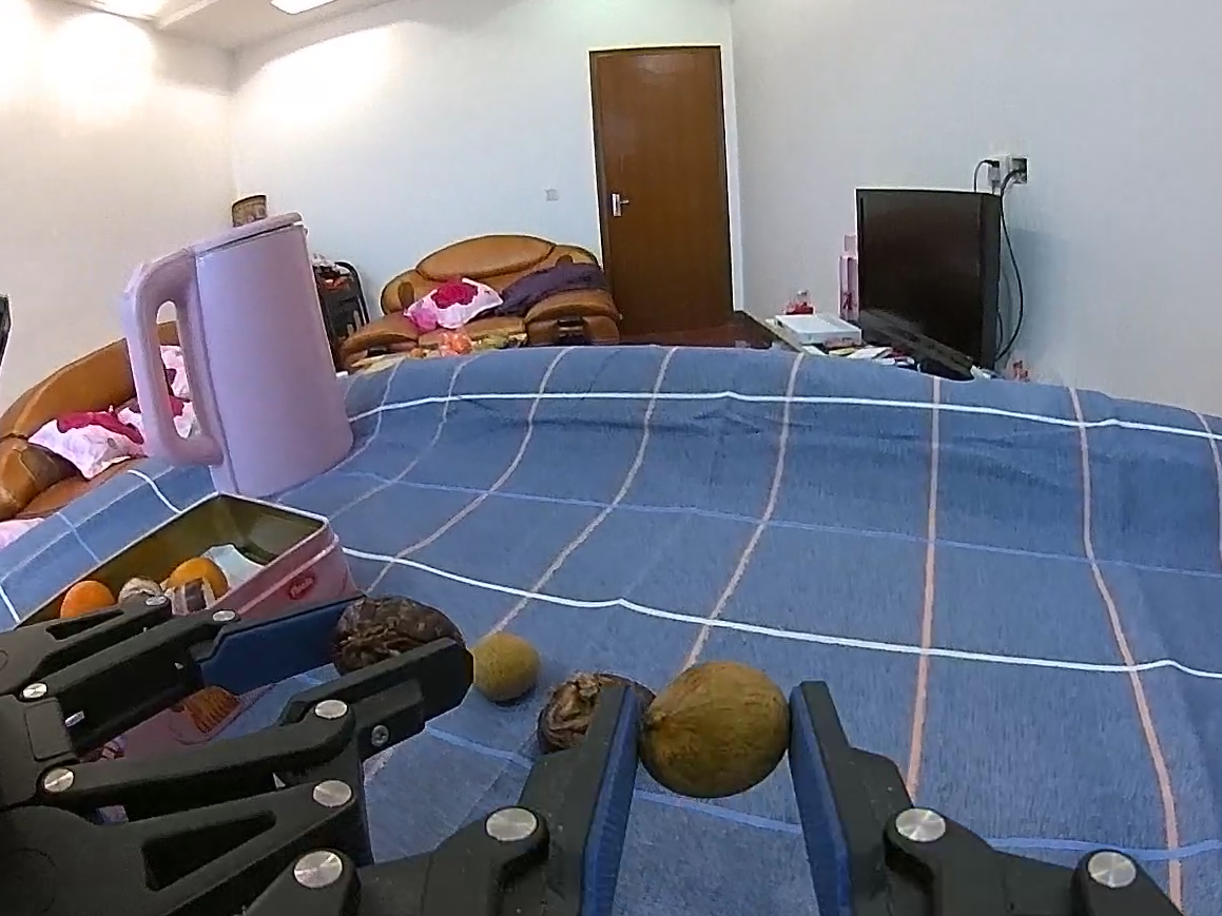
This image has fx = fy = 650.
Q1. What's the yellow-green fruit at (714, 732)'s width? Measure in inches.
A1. My estimate is 1.1 in.

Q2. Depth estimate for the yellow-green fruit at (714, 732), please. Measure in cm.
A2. Looks like 11.2 cm.

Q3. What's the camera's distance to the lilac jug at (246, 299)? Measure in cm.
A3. Its depth is about 37.2 cm.

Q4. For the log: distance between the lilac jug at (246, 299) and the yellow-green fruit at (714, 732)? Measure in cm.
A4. About 48.1 cm apart.

